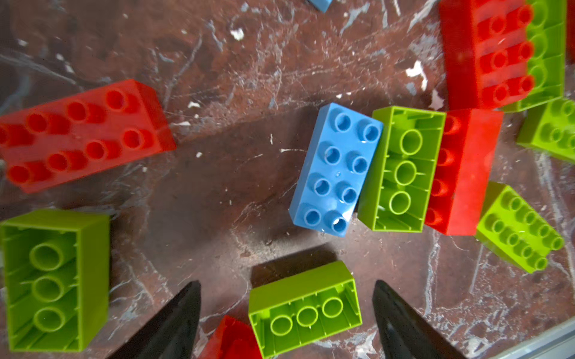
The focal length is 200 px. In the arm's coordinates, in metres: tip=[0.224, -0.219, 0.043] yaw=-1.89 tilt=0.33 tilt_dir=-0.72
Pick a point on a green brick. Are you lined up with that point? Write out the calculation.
Green brick: pixel (304, 308)
Where the gripper would land: (276, 250)
Error right in the picture ~ 0.014 m
Error up in the picture ~ -0.025 m
Picture right, in the arm's axes = (cos(yaw), sin(yaw)) = (cos(-1.89), sin(-1.89)) = (-0.314, -0.949)
Picture up, in the arm's axes = (-sin(yaw), cos(yaw)) = (0.949, -0.314)
Move = error right * picture right + error up * picture up = 0.014 * (-0.314, -0.949) + (-0.025) * (0.949, -0.314) = (-0.028, -0.005) m
New position = tip + move = (0.224, -0.219) + (-0.028, -0.005) = (0.196, -0.224) m
Distance to move = sqrt((-0.028)**2 + (-0.005)**2) = 0.028 m
Lined up (within 0.02 m)? 0.028 >= 0.02, so no
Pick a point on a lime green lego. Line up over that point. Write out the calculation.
Lime green lego: pixel (57, 243)
Where the gripper would land: (276, 250)
Error right in the picture ~ -0.107 m
Error up in the picture ~ 0.021 m
Picture right, in the arm's axes = (cos(yaw), sin(yaw)) = (cos(-1.89), sin(-1.89)) = (-0.314, -0.949)
Picture up, in the arm's axes = (-sin(yaw), cos(yaw)) = (0.949, -0.314)
Move = error right * picture right + error up * picture up = -0.107 * (-0.314, -0.949) + 0.021 * (0.949, -0.314) = (0.054, 0.095) m
New position = tip + move = (0.224, -0.219) + (0.054, 0.095) = (0.278, -0.124) m
Distance to move = sqrt(0.054**2 + 0.095**2) = 0.109 m
Lined up before moving (within 0.02 m)? 0.109 >= 0.02, so no
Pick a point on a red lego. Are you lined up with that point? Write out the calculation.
Red lego: pixel (92, 131)
Where the gripper would land: (276, 250)
Error right in the picture ~ -0.084 m
Error up in the picture ~ 0.070 m
Picture right, in the arm's axes = (cos(yaw), sin(yaw)) = (cos(-1.89), sin(-1.89)) = (-0.314, -0.949)
Picture up, in the arm's axes = (-sin(yaw), cos(yaw)) = (0.949, -0.314)
Move = error right * picture right + error up * picture up = -0.084 * (-0.314, -0.949) + 0.070 * (0.949, -0.314) = (0.093, 0.058) m
New position = tip + move = (0.224, -0.219) + (0.093, 0.058) = (0.317, -0.161) m
Distance to move = sqrt(0.093**2 + 0.058**2) = 0.110 m
Lined up (within 0.02 m)? 0.110 >= 0.02, so no
